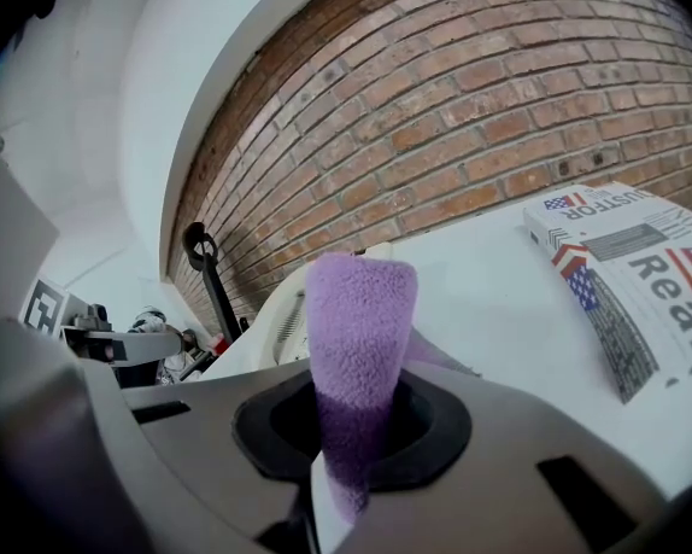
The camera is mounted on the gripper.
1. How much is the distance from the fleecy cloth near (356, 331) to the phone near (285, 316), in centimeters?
16.6 centimetres
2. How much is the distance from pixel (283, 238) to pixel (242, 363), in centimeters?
43.9 centimetres
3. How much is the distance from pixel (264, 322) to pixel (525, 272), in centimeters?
29.7 centimetres
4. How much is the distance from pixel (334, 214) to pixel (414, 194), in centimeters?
22.0 centimetres
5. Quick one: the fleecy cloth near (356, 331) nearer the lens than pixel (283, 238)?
yes
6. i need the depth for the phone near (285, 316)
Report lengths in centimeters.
20.6 centimetres
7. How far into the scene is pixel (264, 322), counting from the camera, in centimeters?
20.1 centimetres
